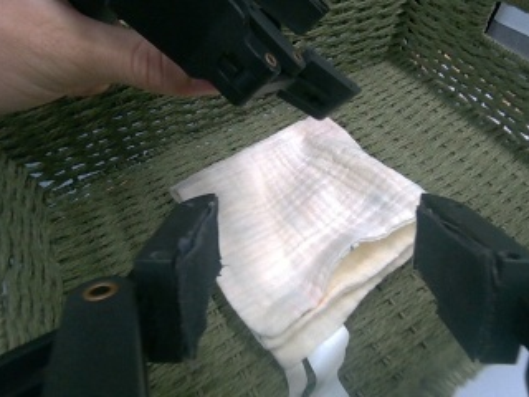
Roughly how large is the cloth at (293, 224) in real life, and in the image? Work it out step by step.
Real size: about 13.0 cm
Endpoints: (221, 288), (371, 157)
Apparent size = sqrt((371 - 221)^2 + (288 - 157)^2) = 199 px
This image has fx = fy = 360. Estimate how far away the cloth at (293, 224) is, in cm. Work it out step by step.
Depth = focal length * real size / apparent size = 360 * 13.0 / 199 = 23.5 cm
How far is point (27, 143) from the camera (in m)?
0.248
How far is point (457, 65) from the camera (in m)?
0.327
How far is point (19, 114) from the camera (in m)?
0.232
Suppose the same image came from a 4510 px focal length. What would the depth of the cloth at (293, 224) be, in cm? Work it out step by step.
Depth = focal length * real size / apparent size = 4510 * 13.0 / 199 = 294.6 cm
